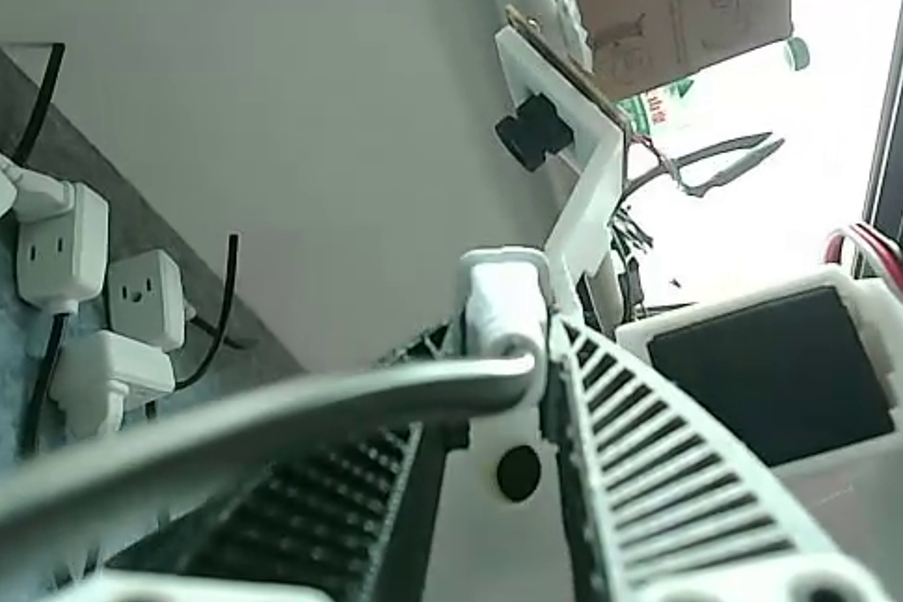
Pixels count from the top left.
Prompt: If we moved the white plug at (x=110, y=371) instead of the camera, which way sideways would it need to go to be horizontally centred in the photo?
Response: right

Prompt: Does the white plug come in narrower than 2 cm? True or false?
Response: false

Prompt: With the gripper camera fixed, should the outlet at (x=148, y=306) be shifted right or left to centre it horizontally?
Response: right

